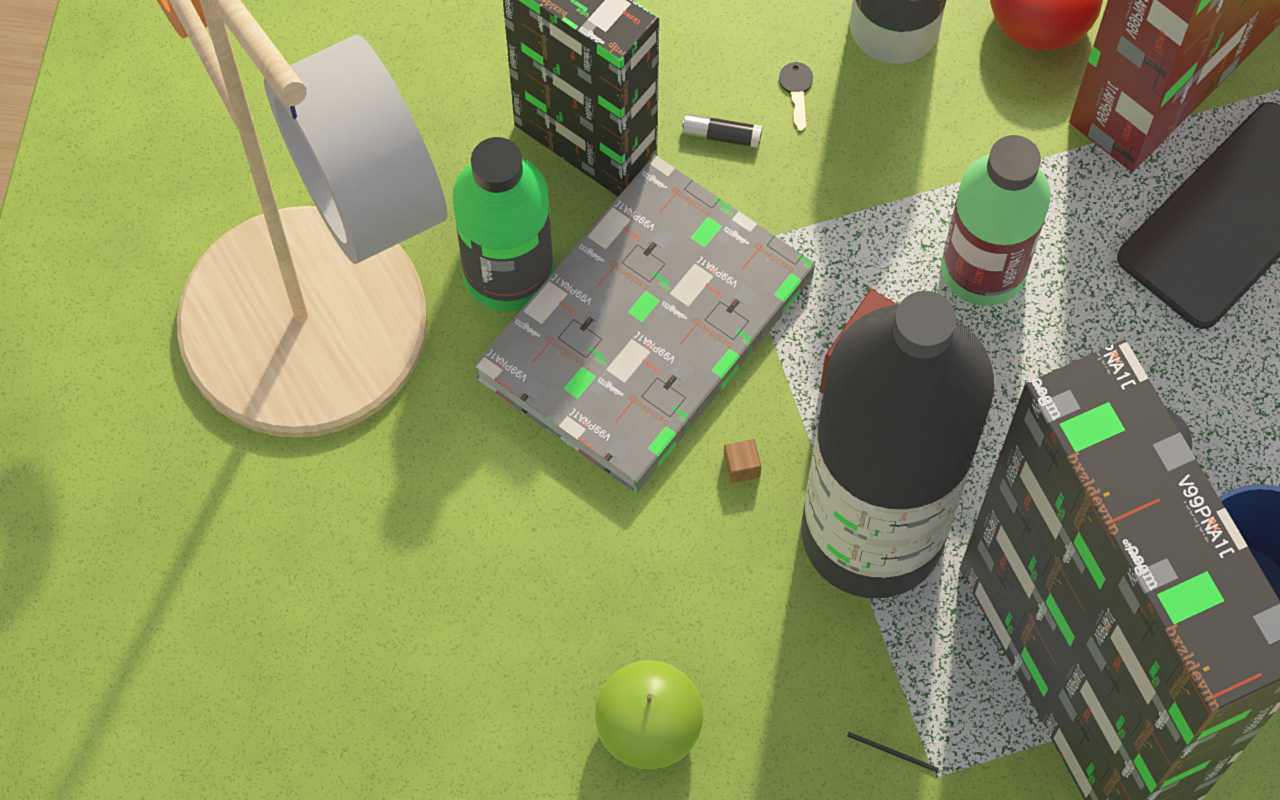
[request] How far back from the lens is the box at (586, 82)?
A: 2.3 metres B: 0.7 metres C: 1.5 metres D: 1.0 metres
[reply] C: 1.5 metres
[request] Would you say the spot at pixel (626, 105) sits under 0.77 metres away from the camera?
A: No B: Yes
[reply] A: No
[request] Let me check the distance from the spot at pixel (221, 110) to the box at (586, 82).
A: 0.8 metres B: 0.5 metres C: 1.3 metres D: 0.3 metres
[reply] D: 0.3 metres
